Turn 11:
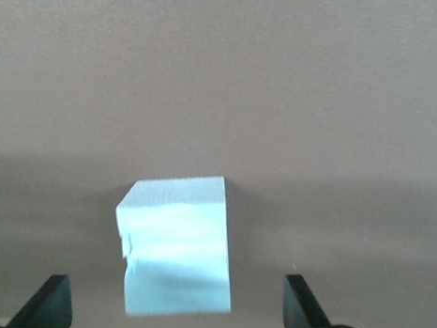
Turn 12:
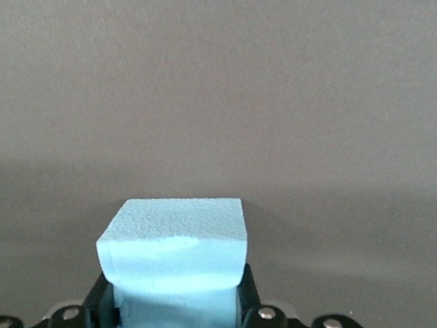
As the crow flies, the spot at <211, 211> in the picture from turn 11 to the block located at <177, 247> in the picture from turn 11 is 26 mm.
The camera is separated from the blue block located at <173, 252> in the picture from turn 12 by 134 mm.
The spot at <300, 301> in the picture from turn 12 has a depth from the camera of 204 mm.
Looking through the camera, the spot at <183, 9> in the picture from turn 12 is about 175 mm away.
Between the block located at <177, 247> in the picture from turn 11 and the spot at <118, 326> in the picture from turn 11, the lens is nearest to the block located at <177, 247> in the picture from turn 11.
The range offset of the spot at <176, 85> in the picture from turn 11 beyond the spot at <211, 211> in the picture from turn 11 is 43 mm.
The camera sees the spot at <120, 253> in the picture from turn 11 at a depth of 249 mm.
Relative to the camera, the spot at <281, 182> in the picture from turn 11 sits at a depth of 245 mm.
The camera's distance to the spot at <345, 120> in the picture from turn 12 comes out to 189 mm.
